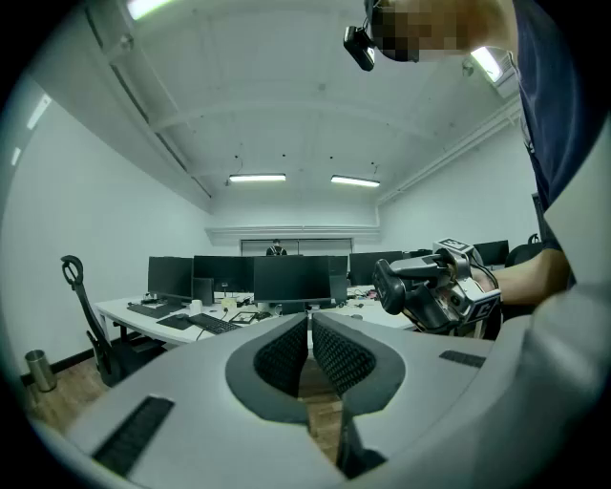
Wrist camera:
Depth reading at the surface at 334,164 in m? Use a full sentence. The photo places the surface at 334,164 at a depth of 3.22 m.
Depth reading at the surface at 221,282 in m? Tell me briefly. The surface at 221,282 is at a depth of 1.33 m.
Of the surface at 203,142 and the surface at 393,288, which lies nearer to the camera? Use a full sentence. Comparing the surface at 203,142 with the surface at 393,288, the nearer to the camera is the surface at 393,288.
